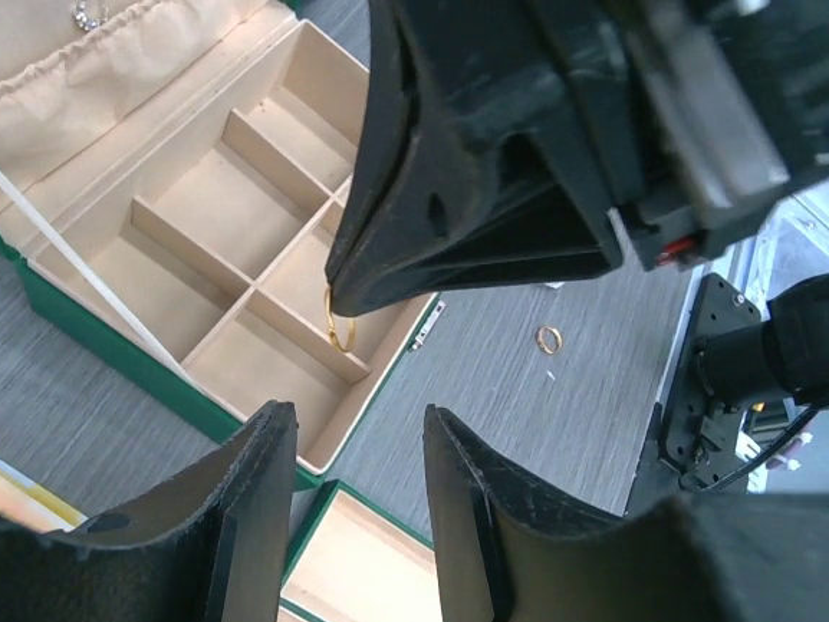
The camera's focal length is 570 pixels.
What's the lateral misalignment of the green jewelry box at (188, 173) relative to the jaws? Answer in a sentence.
That's 0.106 m left.
Question for the scene: gripper goes 0.47 m ahead in its facing direction — is the green jewelry box at (188, 173) still beyond it? (yes/no)
no
